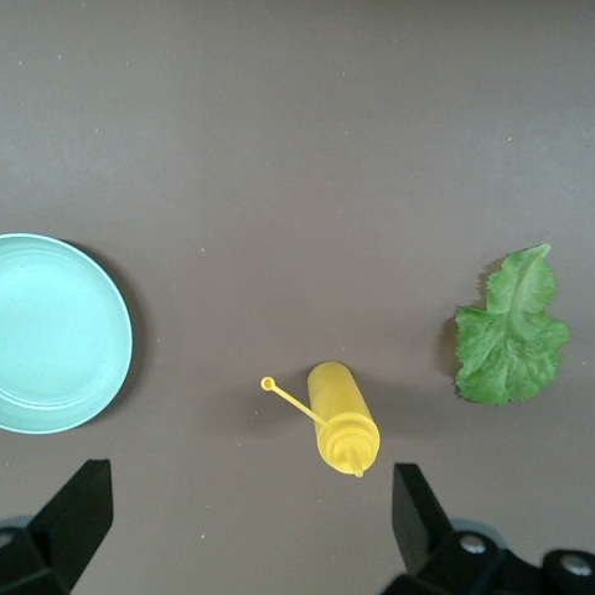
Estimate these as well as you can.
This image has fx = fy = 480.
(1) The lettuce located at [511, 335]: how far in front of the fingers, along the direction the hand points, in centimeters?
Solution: 31.2 centimeters.
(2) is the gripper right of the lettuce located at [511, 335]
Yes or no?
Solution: No.
